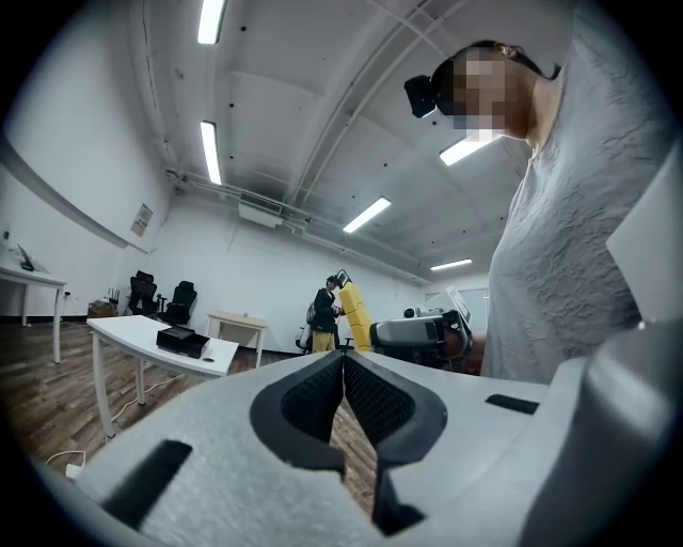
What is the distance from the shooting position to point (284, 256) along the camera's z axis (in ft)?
12.240

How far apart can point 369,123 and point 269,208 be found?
234.1cm

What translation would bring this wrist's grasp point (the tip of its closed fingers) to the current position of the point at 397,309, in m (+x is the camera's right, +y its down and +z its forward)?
(1.858, 1.206, 4.895)

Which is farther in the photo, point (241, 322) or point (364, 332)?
point (241, 322)

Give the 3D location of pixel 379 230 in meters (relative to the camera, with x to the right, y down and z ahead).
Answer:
(1.097, -1.131, 4.367)

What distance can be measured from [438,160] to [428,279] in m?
4.519

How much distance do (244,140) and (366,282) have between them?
4.313m

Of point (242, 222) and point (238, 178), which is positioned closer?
point (238, 178)

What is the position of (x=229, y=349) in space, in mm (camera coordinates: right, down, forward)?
(-772, 557, 938)

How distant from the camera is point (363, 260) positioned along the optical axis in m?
4.692

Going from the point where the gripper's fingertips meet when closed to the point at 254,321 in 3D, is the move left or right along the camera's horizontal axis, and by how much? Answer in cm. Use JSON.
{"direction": "left", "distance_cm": 162.6}

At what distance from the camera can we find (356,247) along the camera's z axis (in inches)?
176.80

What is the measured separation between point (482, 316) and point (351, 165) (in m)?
5.011

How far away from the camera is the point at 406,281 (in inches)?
212.07

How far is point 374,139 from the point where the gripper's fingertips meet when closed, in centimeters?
276.2

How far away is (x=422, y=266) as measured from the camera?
5600 millimetres

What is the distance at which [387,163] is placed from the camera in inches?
92.63

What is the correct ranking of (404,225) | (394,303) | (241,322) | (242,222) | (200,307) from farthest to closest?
(394,303)
(404,225)
(242,222)
(200,307)
(241,322)

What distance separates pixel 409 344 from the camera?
13.8cm

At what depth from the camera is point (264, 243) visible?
356.1cm

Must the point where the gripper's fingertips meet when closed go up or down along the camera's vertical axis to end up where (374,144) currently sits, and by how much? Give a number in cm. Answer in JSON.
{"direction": "up", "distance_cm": 196.1}

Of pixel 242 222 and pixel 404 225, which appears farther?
pixel 404 225

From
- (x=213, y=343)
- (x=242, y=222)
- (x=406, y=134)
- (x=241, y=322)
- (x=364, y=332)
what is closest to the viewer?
(x=364, y=332)

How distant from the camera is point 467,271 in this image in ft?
14.219

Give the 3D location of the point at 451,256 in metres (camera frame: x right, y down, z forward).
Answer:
(3.856, -0.472, 4.911)

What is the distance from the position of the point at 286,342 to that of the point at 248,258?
209.9 centimetres

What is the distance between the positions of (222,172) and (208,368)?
12.142ft
